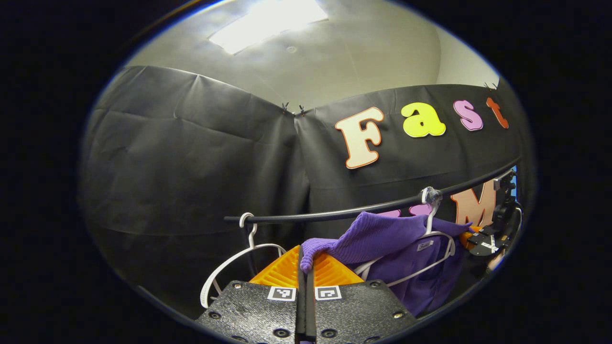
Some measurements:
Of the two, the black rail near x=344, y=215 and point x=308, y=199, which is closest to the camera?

the black rail near x=344, y=215

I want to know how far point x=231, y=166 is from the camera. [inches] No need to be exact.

about 18 in

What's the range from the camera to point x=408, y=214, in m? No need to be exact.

about 0.52 m

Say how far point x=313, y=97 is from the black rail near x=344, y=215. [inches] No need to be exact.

about 66 in

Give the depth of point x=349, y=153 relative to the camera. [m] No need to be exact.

about 0.70 m

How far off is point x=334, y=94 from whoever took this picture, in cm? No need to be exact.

about 146 cm

